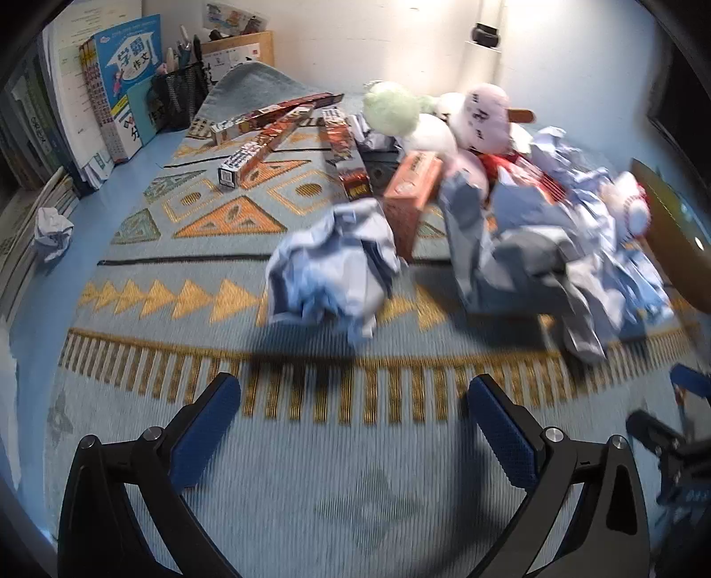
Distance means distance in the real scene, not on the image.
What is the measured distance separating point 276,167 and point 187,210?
0.077 m

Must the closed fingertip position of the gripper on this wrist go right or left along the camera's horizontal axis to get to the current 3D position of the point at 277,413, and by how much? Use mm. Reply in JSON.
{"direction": "left", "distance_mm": 30}

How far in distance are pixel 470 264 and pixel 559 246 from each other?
43 millimetres

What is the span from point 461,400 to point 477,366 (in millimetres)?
18

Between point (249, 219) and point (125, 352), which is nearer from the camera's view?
point (125, 352)

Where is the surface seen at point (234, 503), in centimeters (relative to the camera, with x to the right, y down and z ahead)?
(-4.7, 8.2, 7.8)

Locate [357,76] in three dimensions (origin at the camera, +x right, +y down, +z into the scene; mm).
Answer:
(7, -300, 283)

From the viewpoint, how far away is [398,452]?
9.3 centimetres

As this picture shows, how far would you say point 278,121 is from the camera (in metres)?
0.210

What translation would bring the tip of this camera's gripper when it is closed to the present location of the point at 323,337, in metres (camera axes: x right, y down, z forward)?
(-0.013, -0.017, -0.012)

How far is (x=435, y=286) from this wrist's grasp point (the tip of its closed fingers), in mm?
58

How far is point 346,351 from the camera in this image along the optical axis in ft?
0.379

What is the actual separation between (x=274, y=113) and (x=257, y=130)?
26 millimetres

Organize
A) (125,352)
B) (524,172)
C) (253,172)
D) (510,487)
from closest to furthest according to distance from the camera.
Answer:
(510,487) < (125,352) < (524,172) < (253,172)

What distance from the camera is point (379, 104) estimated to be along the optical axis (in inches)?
4.90

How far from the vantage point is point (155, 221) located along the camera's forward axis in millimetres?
163

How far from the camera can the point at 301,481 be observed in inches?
3.37

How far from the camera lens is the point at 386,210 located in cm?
11.5

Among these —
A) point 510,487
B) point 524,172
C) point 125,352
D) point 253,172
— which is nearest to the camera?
point 510,487

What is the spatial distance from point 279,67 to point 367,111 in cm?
26.8

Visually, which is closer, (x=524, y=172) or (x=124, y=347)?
(x=124, y=347)

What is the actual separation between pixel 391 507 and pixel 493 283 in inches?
3.91

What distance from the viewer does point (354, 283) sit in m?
0.091

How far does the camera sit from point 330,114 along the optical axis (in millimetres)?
222

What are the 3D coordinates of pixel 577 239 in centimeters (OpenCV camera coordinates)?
(9.9, -2.5, 8.8)

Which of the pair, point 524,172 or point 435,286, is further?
point 524,172

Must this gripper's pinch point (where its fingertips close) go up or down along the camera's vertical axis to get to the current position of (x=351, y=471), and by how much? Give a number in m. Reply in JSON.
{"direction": "down", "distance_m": 0.032}
